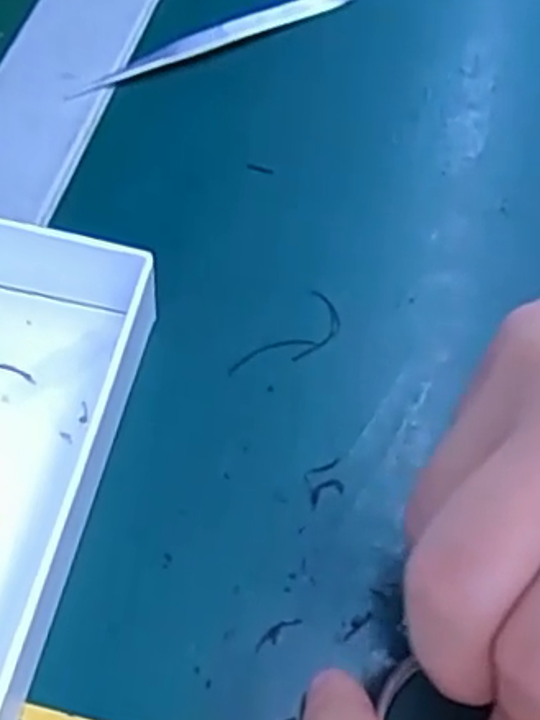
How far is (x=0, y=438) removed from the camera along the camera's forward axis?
9.35 inches

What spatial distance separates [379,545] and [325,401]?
0.042m

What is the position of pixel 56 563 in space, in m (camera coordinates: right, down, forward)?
(-0.050, 0.047, 0.223)

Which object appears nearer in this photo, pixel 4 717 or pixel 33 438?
pixel 4 717

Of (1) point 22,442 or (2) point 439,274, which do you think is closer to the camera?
(1) point 22,442

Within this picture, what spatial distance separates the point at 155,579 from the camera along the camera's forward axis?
22.2 centimetres

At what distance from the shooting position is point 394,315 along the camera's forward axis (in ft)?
0.876

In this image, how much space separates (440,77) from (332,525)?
170 mm

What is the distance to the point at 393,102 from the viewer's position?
31.8cm

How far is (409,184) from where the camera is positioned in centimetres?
29.7

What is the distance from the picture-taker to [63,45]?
325mm

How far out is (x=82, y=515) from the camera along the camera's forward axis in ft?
0.754

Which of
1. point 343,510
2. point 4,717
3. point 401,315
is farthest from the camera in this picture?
point 401,315

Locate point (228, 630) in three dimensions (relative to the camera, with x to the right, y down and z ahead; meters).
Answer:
(-0.009, 0.061, 0.216)

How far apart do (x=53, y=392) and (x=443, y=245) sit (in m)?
0.121

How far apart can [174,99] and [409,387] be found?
0.128m

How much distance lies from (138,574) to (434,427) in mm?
82

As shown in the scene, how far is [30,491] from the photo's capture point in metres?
0.231

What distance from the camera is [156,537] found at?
228 mm

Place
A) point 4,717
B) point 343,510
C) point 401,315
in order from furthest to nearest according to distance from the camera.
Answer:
1. point 401,315
2. point 343,510
3. point 4,717

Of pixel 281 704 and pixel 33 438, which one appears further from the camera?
pixel 33 438

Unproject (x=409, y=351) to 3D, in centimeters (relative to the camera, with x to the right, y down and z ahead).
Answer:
(3.7, -0.2, 25.8)
